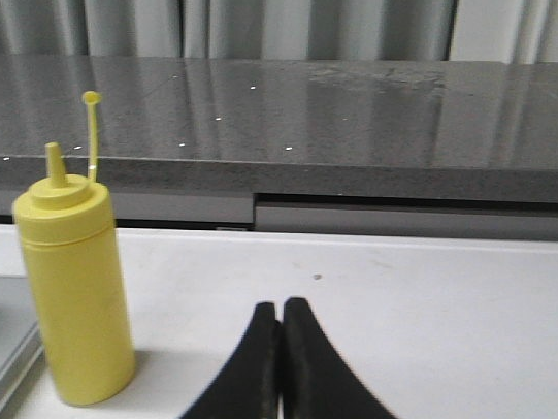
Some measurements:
Tell me if point (557, 408) is nearer to the camera than 8 inches. Return a boolean.
Answer: false
camera to point (365, 142) distance pls
Answer in inches. Answer in a sentence.
Answer: Relative to the camera, point (365, 142) sits at a depth of 25 inches.
How far does the camera sit from point (397, 61)? Answer in inches. Answer in a sentence.
Answer: The estimated depth of point (397, 61) from the camera is 43 inches.
Okay, point (462, 233) versus point (204, 362): which one's closer to the camera? Answer in a sentence.
Answer: The nearer to the camera, of point (462, 233) and point (204, 362), is point (204, 362).
Of the two, point (431, 39) and point (418, 288), which is closest to the camera? Answer in a sentence.
Answer: Depth-wise, of point (431, 39) and point (418, 288), the nearer is point (418, 288).
How far is point (397, 61) located from point (557, 408)? Answer in inches. Answer in a sentence.
Answer: As the crow flies, point (397, 61) to point (557, 408) is 34 inches.
Work out how far point (204, 362) is from point (418, 288). Answer in inches. Answer in a sentence.
Answer: The distance separating point (204, 362) and point (418, 288) is roughly 9 inches.
Report the point-to-point distance between point (431, 39) and point (365, 142). Answer in inches. Answer in a sentence.
Answer: From point (431, 39) to point (365, 142) it is 23 inches.
